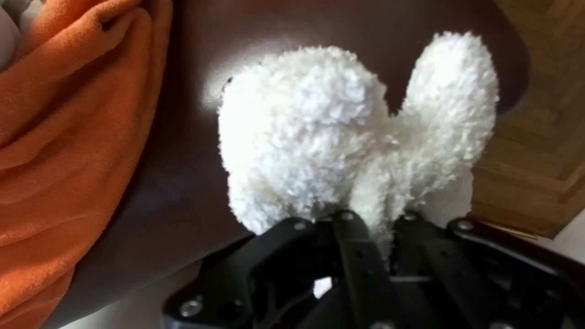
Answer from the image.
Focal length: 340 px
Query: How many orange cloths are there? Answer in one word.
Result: One
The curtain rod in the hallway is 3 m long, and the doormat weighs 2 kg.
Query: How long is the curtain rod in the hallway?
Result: The curtain rod in the hallway is 3 m long.
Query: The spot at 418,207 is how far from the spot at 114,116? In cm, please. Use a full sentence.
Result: The 3D distance between the spot at 114,116 and the spot at 418,207 comes to 31.8 centimetres.
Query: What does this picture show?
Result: A black gripper is at a fluffy white plush toy on a dark brown padded surface, with an orange cloth on the left and a wooden floor on the right.
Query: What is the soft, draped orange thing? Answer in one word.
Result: Cloth
